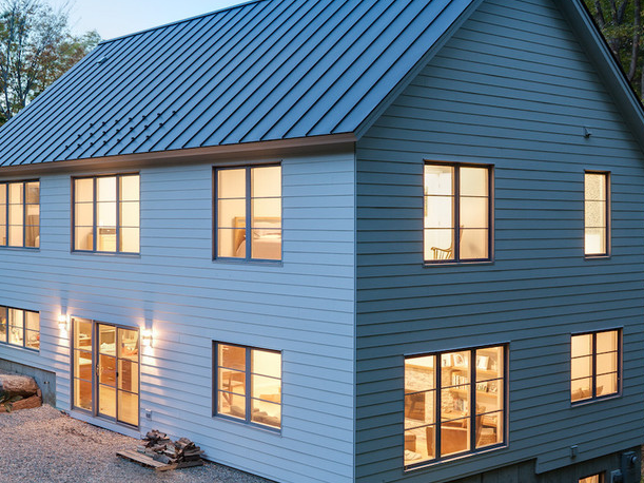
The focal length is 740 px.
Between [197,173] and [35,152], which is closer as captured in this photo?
[197,173]

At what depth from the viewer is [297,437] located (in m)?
10.0

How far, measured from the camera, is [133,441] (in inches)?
496

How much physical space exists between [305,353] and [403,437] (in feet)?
5.48

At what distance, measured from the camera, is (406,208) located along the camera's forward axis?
32.8 feet

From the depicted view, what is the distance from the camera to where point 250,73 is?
1206cm

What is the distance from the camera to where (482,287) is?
36.0 feet

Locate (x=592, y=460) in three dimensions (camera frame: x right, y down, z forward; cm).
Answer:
(460, 374, 1328)

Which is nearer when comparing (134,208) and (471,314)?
(471,314)

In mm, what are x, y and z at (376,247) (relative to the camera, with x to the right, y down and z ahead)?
(688, 72, 9578)

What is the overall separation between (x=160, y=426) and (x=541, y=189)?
7.27 metres

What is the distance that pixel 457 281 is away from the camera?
418 inches

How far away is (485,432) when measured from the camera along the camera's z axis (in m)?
11.1

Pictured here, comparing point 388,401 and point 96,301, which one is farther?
point 96,301

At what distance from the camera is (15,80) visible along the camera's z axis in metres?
25.9

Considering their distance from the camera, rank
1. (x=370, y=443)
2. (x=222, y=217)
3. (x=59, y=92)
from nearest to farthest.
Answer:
(x=370, y=443), (x=222, y=217), (x=59, y=92)

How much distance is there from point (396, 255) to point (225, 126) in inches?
129

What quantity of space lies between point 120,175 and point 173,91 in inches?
72.2

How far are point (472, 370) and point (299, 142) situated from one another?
165 inches

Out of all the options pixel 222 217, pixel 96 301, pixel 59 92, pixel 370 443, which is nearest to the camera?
pixel 370 443

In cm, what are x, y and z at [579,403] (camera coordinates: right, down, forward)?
(419, 266, 1271)

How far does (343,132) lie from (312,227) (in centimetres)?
148

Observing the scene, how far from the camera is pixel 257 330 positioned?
1059 centimetres
